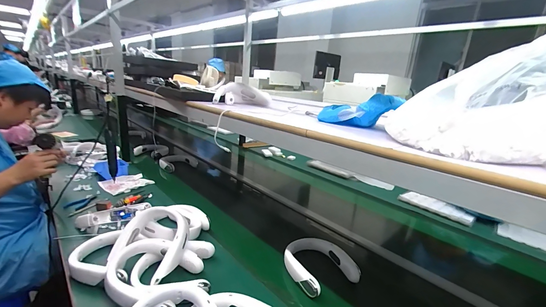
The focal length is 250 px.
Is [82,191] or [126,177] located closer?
[82,191]

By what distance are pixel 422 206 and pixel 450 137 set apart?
3.756 ft

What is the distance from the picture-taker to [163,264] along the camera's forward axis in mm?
655

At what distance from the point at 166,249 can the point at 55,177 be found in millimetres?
673

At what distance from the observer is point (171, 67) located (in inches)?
45.18

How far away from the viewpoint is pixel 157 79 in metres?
1.05

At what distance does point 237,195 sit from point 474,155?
2.11 metres

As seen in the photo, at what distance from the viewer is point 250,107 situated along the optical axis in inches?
39.50

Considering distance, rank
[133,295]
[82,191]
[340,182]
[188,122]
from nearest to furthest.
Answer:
[133,295] → [82,191] → [340,182] → [188,122]

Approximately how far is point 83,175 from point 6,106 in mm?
431

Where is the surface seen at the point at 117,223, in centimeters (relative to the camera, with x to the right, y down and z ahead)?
(-51.2, 23.2, 82.5)

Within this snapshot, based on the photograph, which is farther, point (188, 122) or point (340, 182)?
point (188, 122)

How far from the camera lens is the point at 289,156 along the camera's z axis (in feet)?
6.50

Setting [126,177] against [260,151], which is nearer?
[126,177]

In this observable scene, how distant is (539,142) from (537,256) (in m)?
1.07

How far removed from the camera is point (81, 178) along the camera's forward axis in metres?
1.08

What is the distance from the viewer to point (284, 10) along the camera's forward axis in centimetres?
174.1

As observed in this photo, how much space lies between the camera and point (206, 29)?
6.388ft

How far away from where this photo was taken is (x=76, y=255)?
2.110ft

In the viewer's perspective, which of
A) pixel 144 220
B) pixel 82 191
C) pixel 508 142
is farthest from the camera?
pixel 82 191

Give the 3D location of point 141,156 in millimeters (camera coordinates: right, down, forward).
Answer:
(-809, 16, 1539)

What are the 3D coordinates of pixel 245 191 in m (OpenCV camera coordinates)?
(-0.261, 0.356, 2.333)

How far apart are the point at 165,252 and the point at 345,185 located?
1.31 meters
